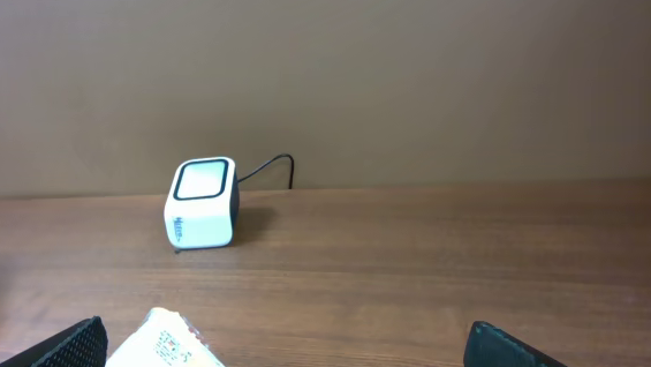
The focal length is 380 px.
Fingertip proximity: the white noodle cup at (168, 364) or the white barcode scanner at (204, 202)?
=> Given the white noodle cup at (168, 364) and the white barcode scanner at (204, 202), the closer one to the gripper is the white noodle cup.
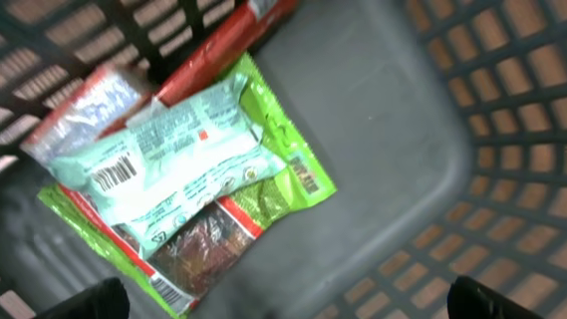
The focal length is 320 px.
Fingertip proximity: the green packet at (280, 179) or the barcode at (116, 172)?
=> Given the green packet at (280, 179) and the barcode at (116, 172), the closer one to the gripper is the barcode.
